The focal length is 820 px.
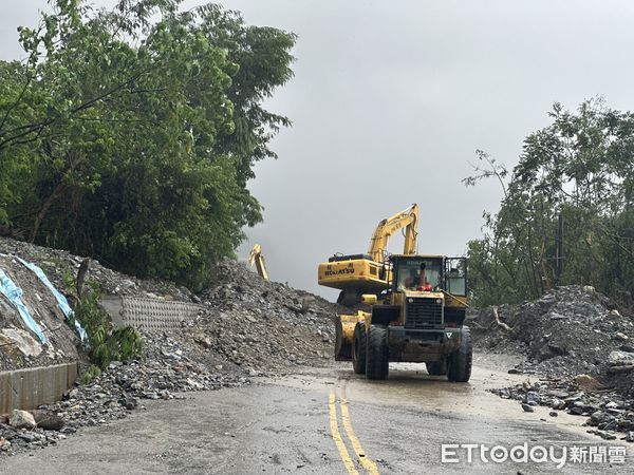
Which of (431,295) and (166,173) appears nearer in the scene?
(431,295)

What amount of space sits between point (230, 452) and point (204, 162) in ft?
81.7

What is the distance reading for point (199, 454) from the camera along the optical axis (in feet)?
30.1

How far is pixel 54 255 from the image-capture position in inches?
977

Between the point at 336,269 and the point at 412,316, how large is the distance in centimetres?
2144

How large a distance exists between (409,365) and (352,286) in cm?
1268

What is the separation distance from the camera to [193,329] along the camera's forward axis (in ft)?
85.2

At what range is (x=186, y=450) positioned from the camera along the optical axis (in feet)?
31.0

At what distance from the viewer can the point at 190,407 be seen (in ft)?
44.4

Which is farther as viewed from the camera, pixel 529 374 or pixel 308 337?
pixel 308 337

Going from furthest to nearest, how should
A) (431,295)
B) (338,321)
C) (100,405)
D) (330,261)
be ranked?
1. (330,261)
2. (338,321)
3. (431,295)
4. (100,405)

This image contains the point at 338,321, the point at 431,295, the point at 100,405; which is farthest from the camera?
the point at 338,321

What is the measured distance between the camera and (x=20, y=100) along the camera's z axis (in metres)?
21.1

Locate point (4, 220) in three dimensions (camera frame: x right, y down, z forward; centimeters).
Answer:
(-1038, -58, 2727)

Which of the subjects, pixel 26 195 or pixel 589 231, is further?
pixel 589 231

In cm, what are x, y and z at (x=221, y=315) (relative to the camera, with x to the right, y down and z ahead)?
(-346, 281, 2969)

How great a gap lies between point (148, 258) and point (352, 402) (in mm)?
17936

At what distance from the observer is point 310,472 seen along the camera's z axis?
8.13m

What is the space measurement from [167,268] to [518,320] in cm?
1631

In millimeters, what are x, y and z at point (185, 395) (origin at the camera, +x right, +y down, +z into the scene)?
(-2494, 2995, 15555)

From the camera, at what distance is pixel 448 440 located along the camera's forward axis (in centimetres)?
1064

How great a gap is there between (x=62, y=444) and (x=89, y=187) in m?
18.4

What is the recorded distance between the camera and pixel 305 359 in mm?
28453
